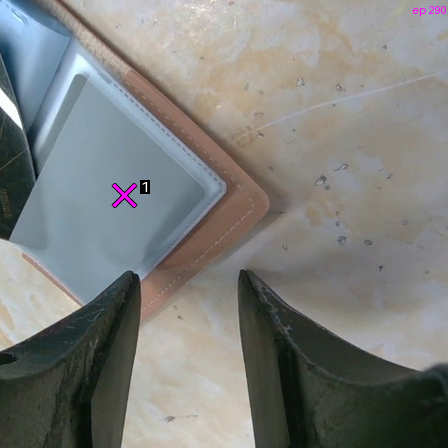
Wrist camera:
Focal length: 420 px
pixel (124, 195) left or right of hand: Left
